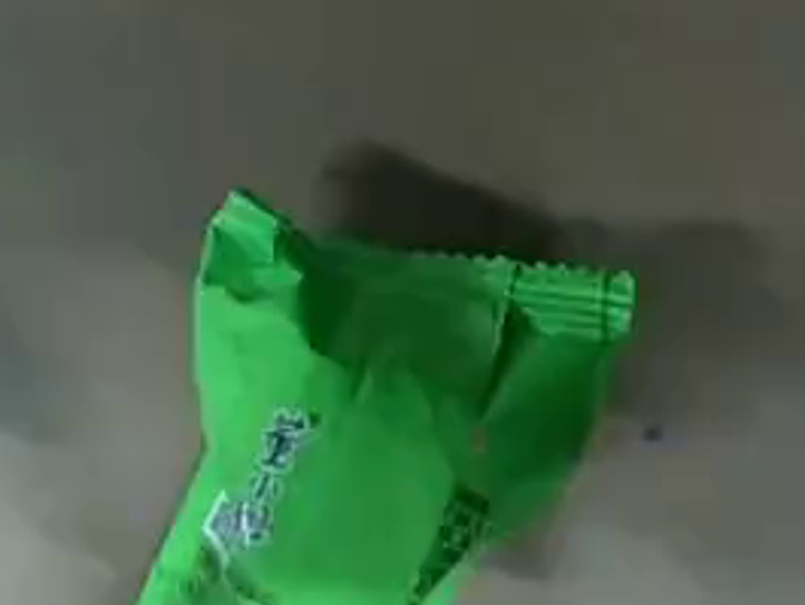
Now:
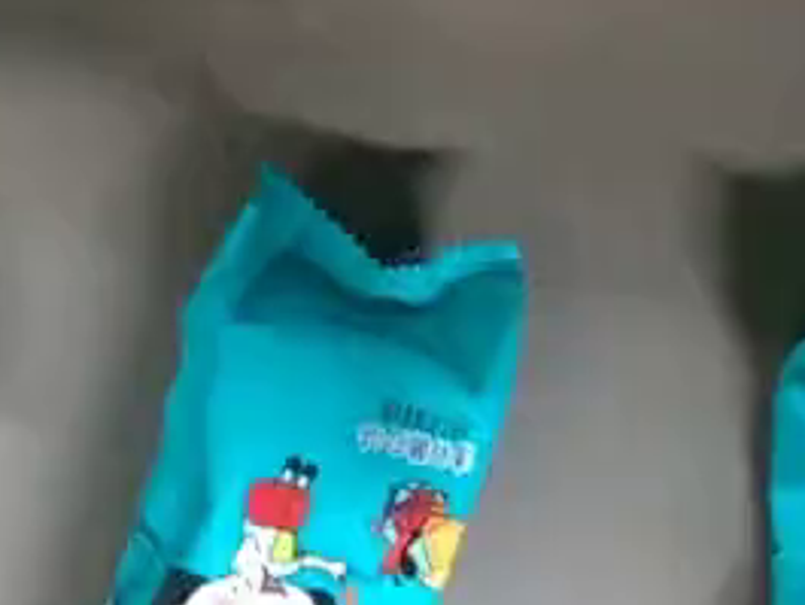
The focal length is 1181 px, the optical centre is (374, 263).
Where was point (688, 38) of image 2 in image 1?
out of view
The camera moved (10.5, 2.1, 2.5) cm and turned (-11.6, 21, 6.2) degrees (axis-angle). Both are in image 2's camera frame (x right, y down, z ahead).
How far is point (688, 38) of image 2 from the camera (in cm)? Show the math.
Match in image 1: out of view, so can't triangulate
Depth ≈ 22.3 cm
